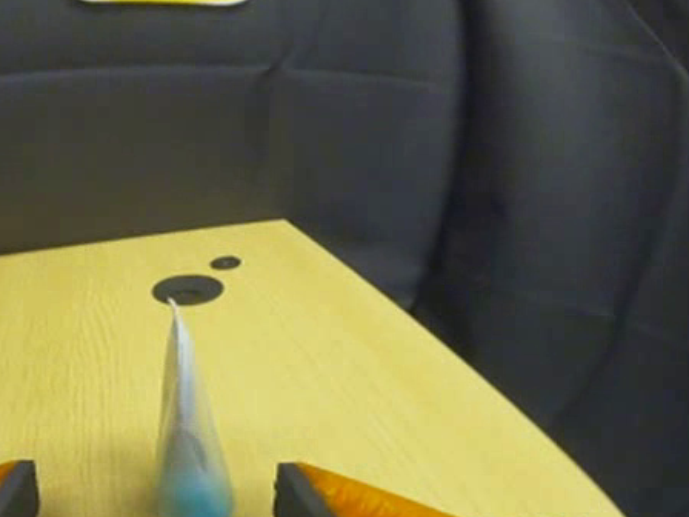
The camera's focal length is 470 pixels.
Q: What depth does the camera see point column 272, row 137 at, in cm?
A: 45.0 centimeters
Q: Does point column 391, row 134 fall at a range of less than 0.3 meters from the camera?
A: no
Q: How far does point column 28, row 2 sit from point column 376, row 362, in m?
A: 0.391 meters
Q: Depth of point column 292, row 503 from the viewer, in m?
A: 0.121 meters
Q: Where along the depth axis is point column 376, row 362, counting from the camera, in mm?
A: 279 millimeters
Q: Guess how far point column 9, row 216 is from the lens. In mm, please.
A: 343 millimeters
